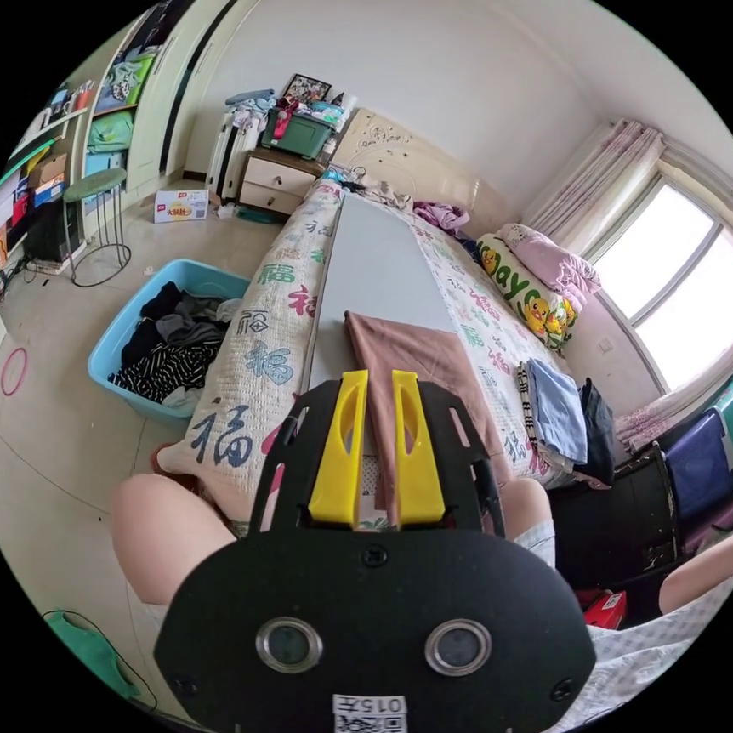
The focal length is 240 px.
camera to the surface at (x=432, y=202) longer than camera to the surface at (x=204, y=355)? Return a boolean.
True

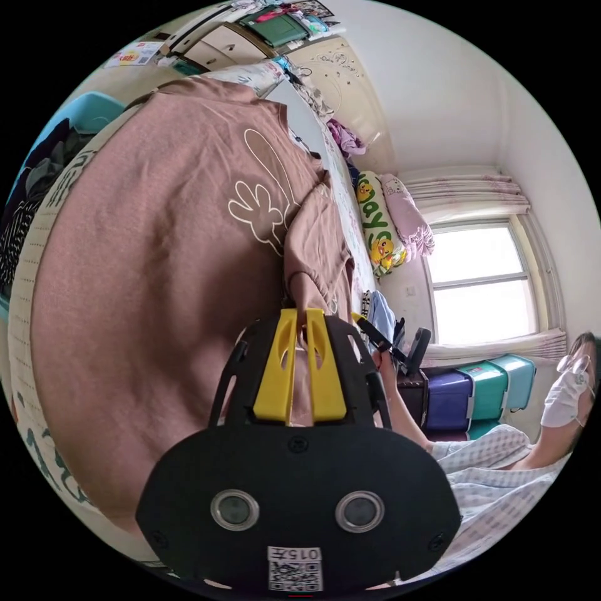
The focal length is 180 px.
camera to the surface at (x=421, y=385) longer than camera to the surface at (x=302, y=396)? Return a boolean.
True

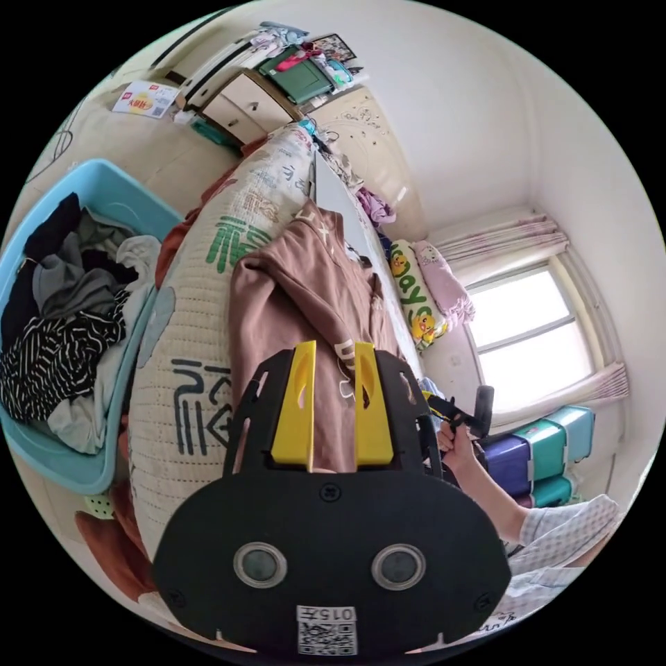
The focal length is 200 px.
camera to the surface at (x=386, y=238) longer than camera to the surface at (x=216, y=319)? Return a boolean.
True

